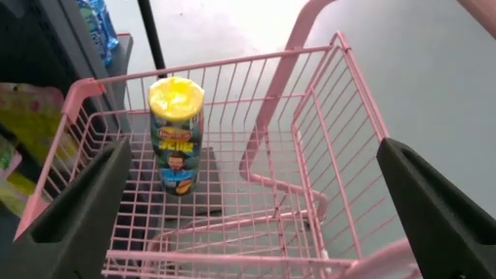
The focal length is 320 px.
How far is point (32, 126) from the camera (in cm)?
51.8
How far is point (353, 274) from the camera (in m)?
0.27
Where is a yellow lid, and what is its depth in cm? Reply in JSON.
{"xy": [176, 95], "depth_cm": 35.1}
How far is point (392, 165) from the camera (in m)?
0.11
